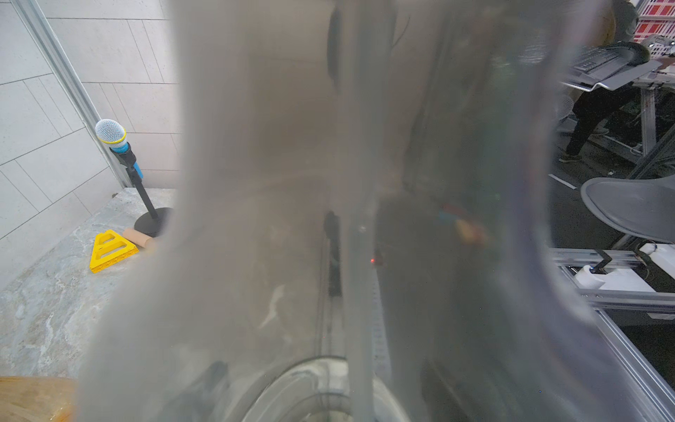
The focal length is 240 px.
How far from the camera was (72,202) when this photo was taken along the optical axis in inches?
25.56

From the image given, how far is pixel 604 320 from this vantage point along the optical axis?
18.67 inches

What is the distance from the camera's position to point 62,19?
0.57 meters

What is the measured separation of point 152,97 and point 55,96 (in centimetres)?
20.8

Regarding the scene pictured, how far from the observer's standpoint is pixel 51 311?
1.535 feet

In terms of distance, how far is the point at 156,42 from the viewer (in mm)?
584

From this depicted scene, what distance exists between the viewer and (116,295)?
46.4cm

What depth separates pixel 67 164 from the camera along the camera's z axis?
631 mm

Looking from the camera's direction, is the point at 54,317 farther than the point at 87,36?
No

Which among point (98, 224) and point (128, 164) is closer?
point (128, 164)

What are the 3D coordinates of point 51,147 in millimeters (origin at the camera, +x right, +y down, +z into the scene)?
(-696, -176, 594)

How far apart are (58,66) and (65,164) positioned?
0.23 m

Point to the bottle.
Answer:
[329,183]

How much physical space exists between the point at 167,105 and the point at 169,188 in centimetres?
28.0

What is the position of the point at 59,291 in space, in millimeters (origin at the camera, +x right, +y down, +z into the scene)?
(-570, 138, 500)

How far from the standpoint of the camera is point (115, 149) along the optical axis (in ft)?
1.74

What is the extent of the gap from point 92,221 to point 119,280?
0.893 feet

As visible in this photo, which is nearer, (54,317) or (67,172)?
(54,317)
